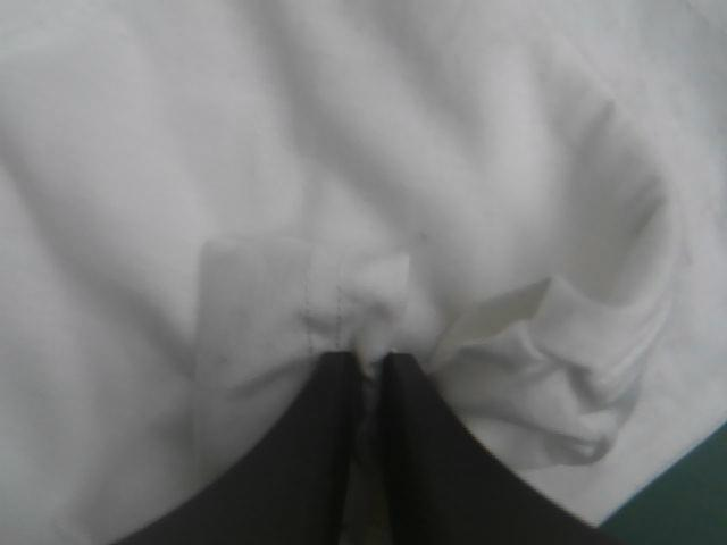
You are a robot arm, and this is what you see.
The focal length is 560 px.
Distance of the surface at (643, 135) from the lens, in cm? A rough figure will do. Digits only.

12

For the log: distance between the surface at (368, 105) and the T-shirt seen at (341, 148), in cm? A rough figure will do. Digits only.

1

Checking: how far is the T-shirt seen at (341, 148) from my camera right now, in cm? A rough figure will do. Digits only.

12

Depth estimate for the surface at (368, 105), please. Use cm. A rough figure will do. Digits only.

12

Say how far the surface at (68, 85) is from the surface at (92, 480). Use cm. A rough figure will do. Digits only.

9

